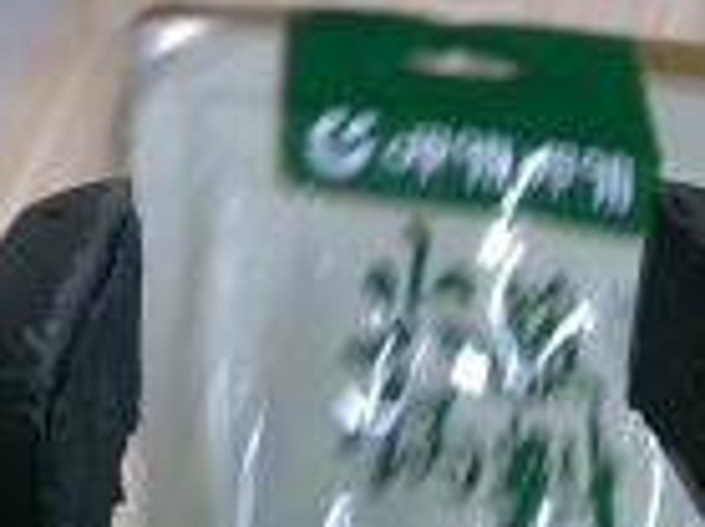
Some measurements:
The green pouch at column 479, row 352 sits one hundred ninety millimetres from the camera.
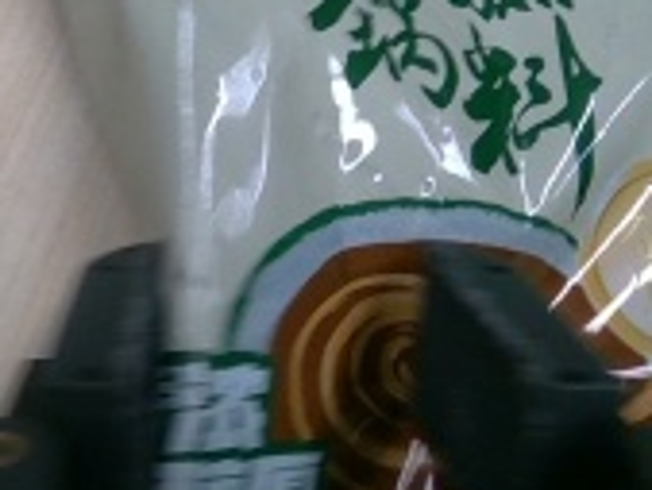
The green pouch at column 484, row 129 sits one hundred eighteen millimetres from the camera.
